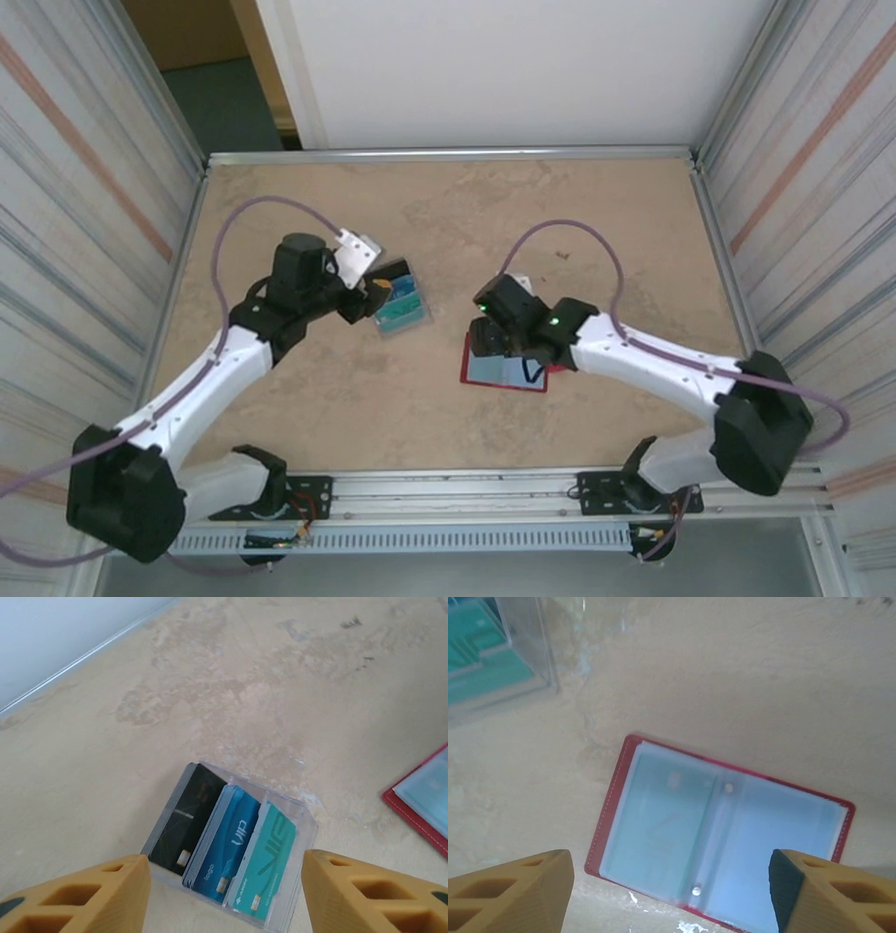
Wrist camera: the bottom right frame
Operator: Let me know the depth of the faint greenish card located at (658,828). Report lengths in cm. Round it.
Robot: 19 cm
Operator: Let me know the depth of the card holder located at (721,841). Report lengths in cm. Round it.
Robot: 18 cm
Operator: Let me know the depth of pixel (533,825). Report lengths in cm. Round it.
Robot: 21 cm
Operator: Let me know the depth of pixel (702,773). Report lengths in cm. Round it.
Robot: 19 cm
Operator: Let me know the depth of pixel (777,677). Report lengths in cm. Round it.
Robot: 19 cm
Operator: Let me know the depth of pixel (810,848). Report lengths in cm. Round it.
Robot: 17 cm
